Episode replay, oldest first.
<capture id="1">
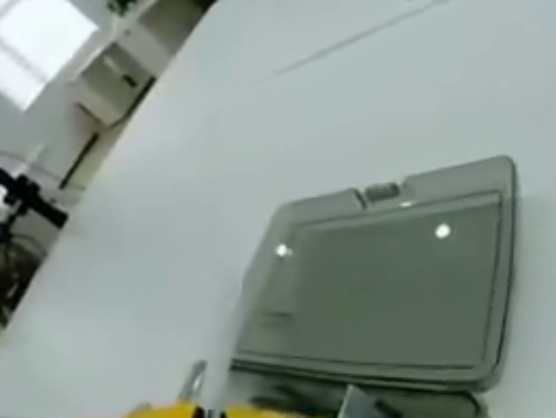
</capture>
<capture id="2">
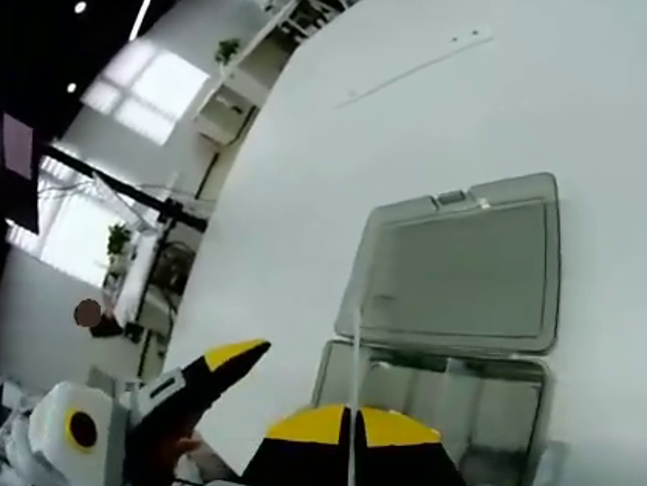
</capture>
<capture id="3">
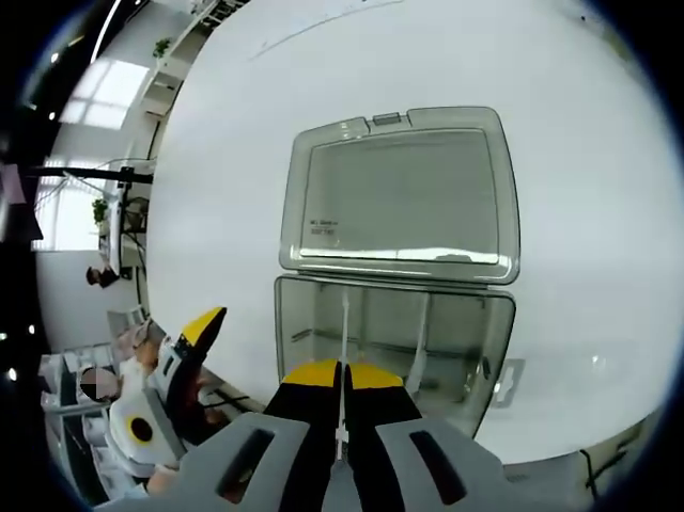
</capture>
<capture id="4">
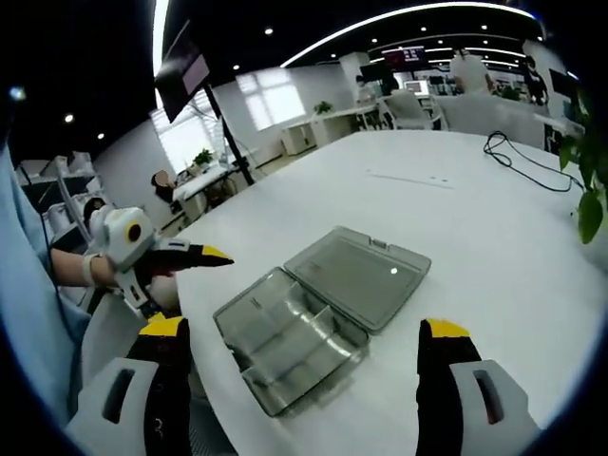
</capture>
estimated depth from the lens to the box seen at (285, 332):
23.0 cm.
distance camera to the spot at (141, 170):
327.3 cm.
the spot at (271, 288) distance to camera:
26.9 cm.
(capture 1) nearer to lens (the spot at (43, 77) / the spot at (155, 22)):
The spot at (155, 22).
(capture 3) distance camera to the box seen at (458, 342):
14.5 cm.
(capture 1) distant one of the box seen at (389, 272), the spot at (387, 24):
The spot at (387, 24).
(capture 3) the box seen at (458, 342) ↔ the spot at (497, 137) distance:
14.7 cm.
